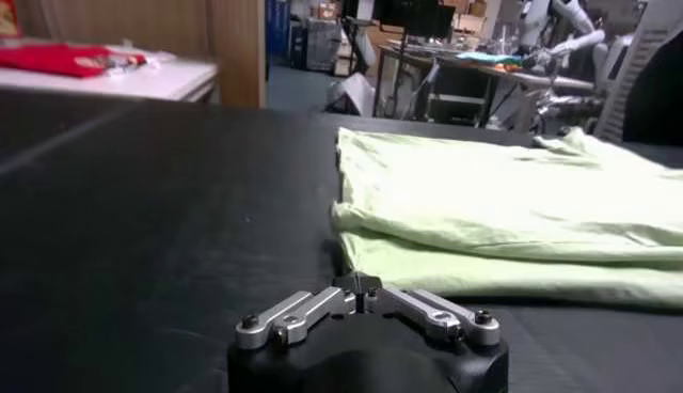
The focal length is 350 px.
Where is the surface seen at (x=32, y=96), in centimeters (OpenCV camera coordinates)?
(-45.2, -14.7, 50.7)

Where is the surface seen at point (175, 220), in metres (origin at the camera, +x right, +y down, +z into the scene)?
(-0.130, 0.018, 0.272)

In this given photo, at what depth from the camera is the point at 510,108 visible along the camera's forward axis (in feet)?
11.111

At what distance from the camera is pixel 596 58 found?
6.165ft

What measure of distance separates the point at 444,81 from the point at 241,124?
3.693 metres

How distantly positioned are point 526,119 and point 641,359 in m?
1.726

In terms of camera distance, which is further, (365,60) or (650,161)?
(365,60)

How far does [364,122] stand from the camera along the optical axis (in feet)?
1.891

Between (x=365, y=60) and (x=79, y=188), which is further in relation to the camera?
(x=365, y=60)

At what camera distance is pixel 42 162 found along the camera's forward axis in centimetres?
33.2

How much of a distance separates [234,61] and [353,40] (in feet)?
8.705

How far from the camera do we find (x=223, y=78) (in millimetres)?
1124

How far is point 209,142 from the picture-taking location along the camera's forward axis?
0.426 metres

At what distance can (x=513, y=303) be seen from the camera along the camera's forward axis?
0.226 m

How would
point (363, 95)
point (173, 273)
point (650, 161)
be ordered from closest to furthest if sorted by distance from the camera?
point (173, 273)
point (650, 161)
point (363, 95)

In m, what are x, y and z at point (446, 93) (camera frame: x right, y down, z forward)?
(1.151, -1.144, 3.849)

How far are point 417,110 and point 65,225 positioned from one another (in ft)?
7.155

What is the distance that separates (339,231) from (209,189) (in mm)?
134

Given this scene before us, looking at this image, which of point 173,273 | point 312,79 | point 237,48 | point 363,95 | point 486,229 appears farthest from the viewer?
point 312,79

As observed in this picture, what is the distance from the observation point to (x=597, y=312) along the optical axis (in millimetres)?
227

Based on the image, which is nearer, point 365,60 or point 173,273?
point 173,273

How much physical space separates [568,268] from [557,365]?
0.093 meters

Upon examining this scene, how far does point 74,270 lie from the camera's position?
21.1cm
